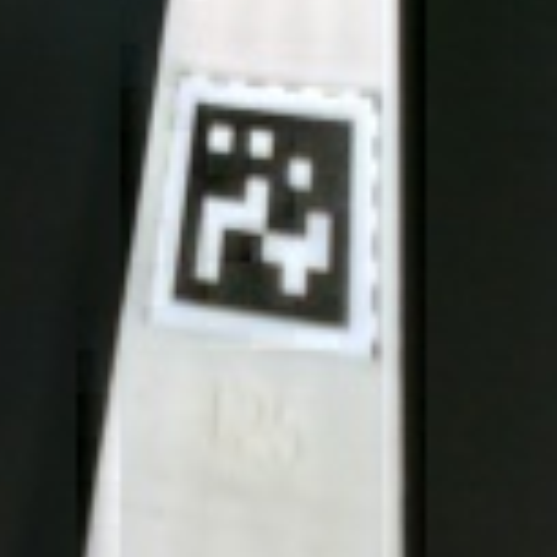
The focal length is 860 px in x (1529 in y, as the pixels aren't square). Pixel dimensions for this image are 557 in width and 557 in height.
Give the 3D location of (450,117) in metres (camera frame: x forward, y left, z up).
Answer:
(0.161, -0.030, 0.016)

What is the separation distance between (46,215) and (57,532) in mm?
38

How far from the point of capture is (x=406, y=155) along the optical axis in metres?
0.156

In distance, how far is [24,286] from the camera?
0.139 m

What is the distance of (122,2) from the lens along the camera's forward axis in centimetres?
17.1

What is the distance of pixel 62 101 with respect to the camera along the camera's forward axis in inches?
6.25

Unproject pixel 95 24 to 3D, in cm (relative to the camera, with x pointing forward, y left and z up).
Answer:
(16.8, 3.6, 2.8)

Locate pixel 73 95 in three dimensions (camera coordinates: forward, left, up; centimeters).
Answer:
(15.9, 3.8, 1.9)

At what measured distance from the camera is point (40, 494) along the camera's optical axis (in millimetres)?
123

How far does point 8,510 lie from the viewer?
0.398 ft

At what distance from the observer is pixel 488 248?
148mm

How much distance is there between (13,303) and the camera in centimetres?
13.8

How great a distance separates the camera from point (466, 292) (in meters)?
0.144
